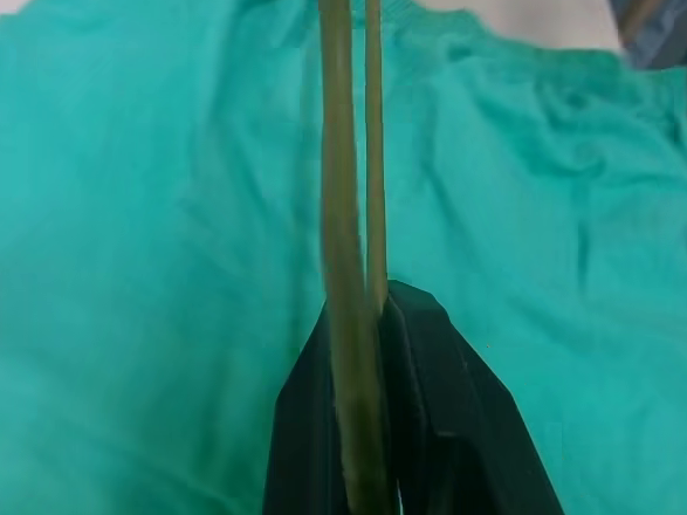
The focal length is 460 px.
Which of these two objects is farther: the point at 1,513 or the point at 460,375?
the point at 1,513

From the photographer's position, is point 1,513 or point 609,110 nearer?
point 1,513

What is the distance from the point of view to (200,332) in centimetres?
15.0

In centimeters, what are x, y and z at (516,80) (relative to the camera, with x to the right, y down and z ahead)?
(8.6, -8.8, 22.9)

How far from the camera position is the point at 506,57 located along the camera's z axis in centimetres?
23.6

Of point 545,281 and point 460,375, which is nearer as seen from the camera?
point 460,375

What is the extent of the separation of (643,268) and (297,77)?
16.5 cm

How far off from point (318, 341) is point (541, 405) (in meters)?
0.116

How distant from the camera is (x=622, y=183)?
20.2cm

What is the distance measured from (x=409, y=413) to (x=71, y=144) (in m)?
0.167

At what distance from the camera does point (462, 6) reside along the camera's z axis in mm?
287

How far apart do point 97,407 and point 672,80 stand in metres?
0.303

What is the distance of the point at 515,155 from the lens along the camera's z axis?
0.683 feet

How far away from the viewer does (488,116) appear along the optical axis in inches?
8.46

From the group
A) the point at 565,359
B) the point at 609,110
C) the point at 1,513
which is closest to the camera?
the point at 1,513

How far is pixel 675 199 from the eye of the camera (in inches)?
7.79

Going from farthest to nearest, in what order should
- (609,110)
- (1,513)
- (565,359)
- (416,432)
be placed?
(609,110), (565,359), (1,513), (416,432)

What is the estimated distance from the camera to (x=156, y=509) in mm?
124

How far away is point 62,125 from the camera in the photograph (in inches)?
6.80

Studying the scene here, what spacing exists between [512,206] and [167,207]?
0.449ft

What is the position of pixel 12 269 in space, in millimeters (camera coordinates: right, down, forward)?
(-105, 4, 144)

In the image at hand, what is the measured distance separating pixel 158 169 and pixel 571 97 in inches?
7.67

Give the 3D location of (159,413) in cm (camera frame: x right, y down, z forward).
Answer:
(-5.5, 4.6, 13.6)
